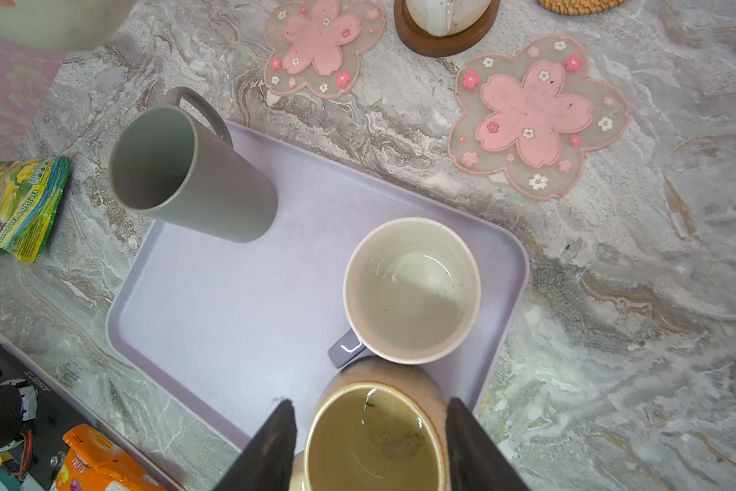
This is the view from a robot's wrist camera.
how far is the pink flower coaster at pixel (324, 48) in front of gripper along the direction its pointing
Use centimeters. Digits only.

33.9

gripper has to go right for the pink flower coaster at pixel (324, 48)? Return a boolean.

false

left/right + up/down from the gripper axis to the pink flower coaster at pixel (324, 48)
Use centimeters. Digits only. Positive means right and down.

[-4.7, -13.3]

